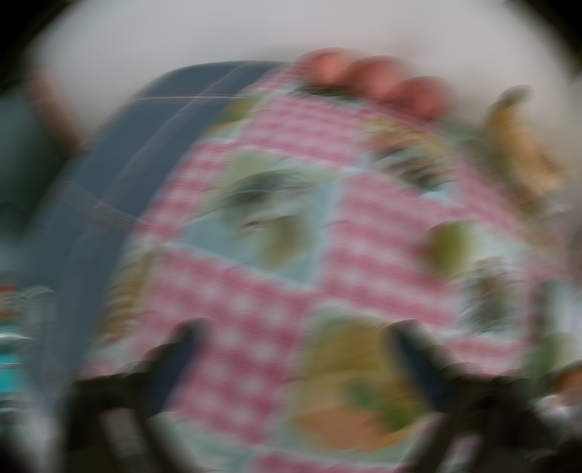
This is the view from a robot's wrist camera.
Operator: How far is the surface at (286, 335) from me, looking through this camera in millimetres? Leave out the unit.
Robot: 151
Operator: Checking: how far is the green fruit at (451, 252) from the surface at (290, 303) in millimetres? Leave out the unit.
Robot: 132
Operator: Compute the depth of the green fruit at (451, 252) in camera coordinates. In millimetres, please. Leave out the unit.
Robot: 143
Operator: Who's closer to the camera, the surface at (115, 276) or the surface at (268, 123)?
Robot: surface at (115, 276)
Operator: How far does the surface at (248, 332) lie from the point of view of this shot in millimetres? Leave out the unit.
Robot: 150
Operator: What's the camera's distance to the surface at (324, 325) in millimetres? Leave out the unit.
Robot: 154
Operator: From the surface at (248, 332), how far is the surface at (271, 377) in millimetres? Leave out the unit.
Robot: 36
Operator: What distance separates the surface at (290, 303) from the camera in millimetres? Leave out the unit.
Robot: 159
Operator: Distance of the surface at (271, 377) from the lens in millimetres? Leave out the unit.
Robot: 139
